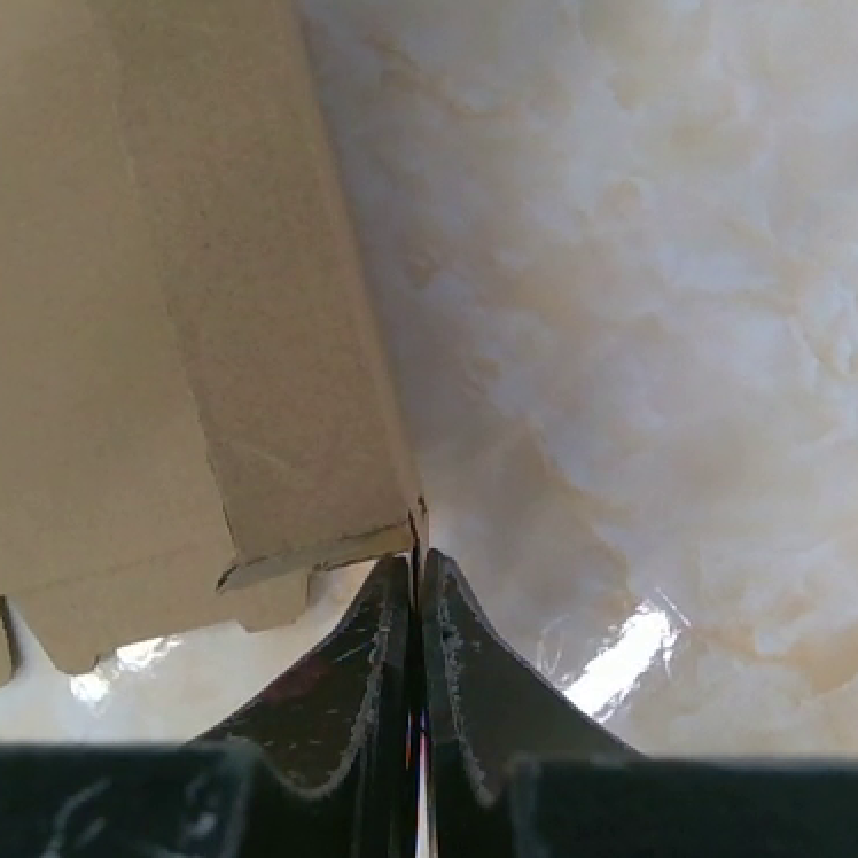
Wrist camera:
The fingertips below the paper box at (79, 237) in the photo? yes
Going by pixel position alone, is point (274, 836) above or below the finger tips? below
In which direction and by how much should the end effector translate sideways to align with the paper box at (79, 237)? 8.2 cm left
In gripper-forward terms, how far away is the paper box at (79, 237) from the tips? 9.6 cm
